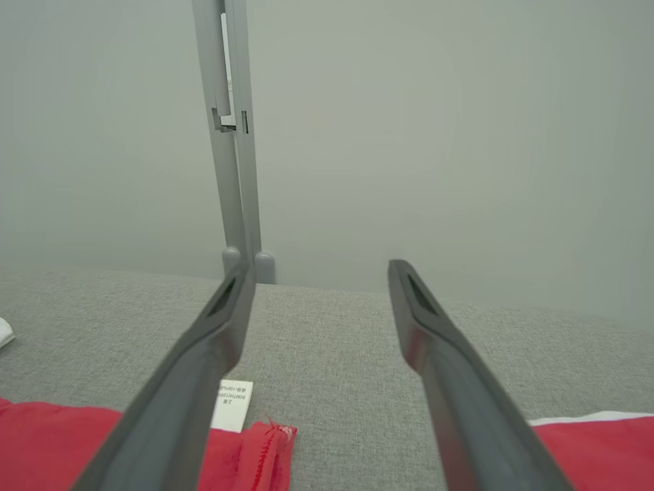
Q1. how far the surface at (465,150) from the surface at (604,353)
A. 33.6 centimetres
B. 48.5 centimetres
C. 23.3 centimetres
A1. A. 33.6 centimetres

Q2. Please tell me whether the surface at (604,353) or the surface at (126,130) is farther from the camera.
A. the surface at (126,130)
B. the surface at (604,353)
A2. A. the surface at (126,130)

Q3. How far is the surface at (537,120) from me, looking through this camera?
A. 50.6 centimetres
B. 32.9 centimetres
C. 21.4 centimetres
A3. A. 50.6 centimetres

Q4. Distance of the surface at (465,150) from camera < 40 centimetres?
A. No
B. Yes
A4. A. No

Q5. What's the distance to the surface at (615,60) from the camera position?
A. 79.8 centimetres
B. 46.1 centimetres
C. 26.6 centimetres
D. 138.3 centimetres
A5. B. 46.1 centimetres

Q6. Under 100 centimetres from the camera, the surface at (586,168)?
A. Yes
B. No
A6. A. Yes

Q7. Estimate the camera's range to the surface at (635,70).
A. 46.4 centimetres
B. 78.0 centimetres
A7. A. 46.4 centimetres

